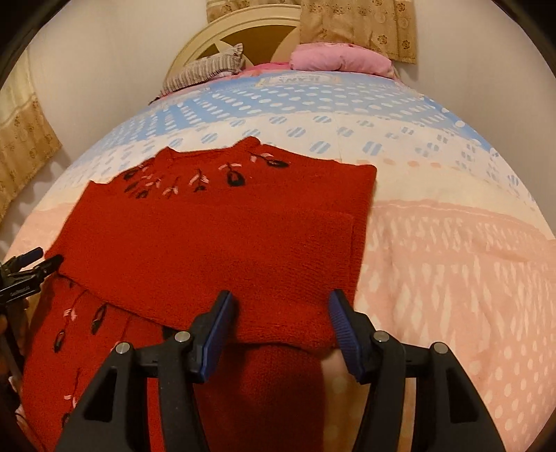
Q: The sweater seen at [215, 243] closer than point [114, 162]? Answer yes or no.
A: yes
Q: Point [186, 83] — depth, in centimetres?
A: 105.8 cm from the camera.
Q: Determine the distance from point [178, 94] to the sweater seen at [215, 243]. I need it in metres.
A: Approximately 1.239 m.
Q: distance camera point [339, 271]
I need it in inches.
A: I'd say 4.8 in.
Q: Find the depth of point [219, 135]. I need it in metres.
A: The depth is 0.311 m.
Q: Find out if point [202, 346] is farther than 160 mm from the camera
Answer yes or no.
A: no
